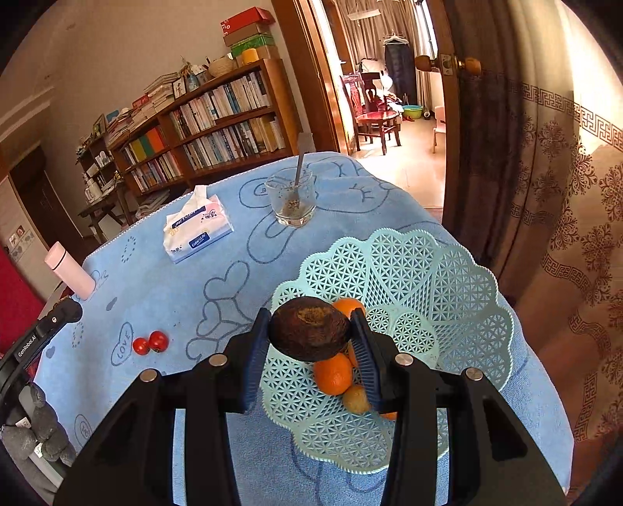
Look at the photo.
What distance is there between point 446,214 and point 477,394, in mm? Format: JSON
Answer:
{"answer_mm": 741}
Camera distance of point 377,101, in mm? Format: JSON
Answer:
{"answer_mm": 2469}
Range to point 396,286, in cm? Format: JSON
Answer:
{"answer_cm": 23.4}
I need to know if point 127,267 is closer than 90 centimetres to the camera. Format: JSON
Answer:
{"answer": true}
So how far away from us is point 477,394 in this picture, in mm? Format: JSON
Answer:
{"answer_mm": 51}
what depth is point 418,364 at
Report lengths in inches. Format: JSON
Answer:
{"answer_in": 2.8}
